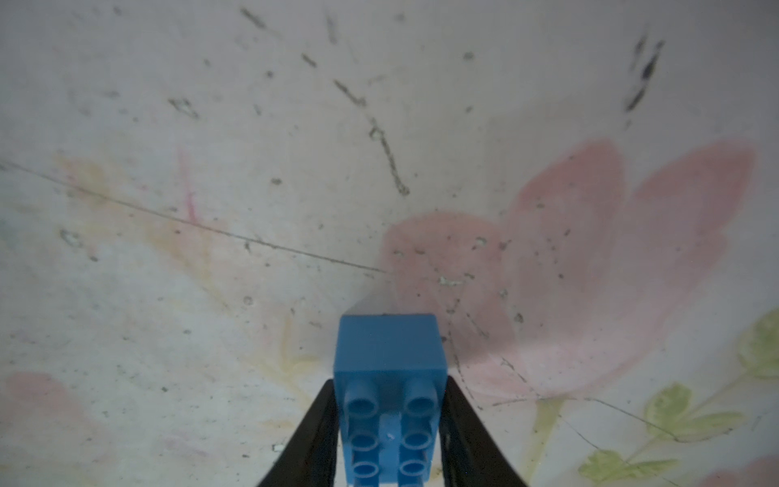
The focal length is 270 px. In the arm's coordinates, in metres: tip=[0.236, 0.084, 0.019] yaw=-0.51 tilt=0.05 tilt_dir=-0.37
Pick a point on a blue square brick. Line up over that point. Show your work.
Blue square brick: at (390, 360)
Spot straight below the gripper: (387, 394)
Error right in the image ≈ 0.000 m
Error up in the image ≈ 0.024 m
Image right, in the arm's axes = (cos(yaw), sin(yaw)) = (cos(-0.51), sin(-0.51)) = (0.873, -0.488)
Image up, in the arm's axes = (-sin(yaw), cos(yaw)) = (0.488, 0.873)
Move = error right * image right + error up * image up = 0.000 * (0.873, -0.488) + 0.024 * (0.488, 0.873) = (0.012, 0.021) m
Goal = tip + move = (0.236, 0.084) + (0.012, 0.021) = (0.248, 0.105) m
Length of the move = sqrt(0.012^2 + 0.021^2) = 0.024 m
Lined up before moving (within 0.02 m)? 0.024 >= 0.02, so no
